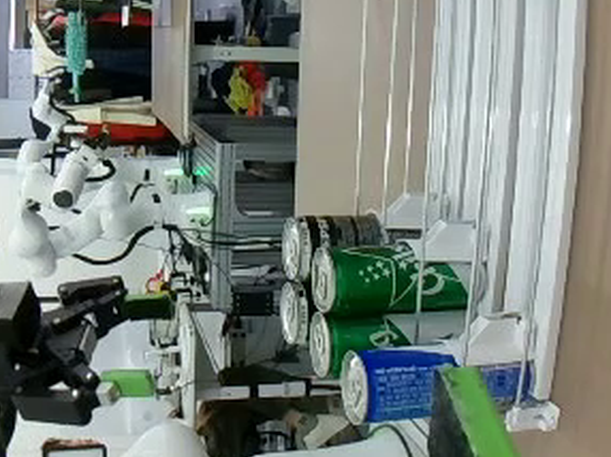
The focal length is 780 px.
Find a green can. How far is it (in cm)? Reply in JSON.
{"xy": [359, 280], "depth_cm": 57.2}
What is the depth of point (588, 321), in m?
0.482
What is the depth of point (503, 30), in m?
0.575
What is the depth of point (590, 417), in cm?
47.5
